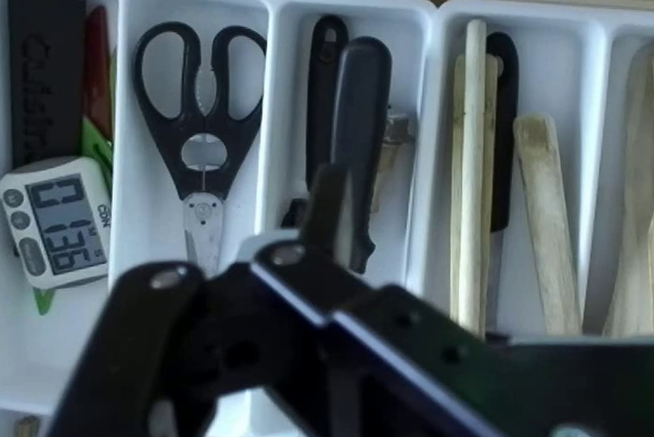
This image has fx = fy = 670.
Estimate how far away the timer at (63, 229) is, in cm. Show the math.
Actual size ≈ 8.4 cm
Edges: (45, 160), (77, 282)
Size in the image = √((77 − 45)² + (282 − 160)²) = 126 px
Distance from the camera = focal length × actual size / size in the image = 670 × 8.4 / 126 = 44.7 cm
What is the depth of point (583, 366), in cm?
9.2
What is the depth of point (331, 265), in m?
0.11
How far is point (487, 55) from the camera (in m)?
0.37
